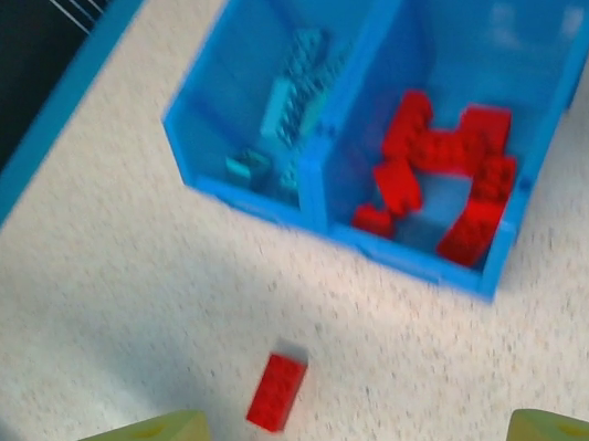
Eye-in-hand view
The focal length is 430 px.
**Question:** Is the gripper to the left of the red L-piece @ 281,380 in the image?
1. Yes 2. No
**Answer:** 2.

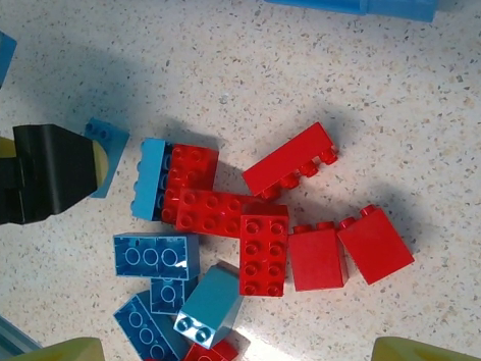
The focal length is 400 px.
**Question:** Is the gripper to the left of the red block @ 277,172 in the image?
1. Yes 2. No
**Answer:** 1.

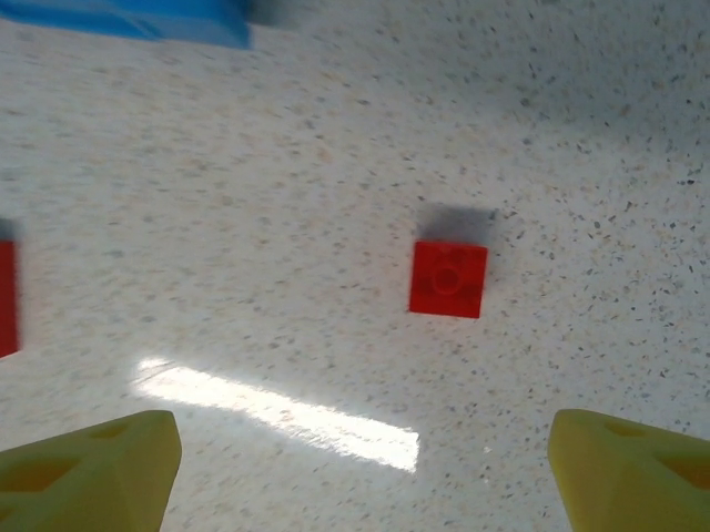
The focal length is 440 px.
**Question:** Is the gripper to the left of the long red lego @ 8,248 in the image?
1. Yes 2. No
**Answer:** 2.

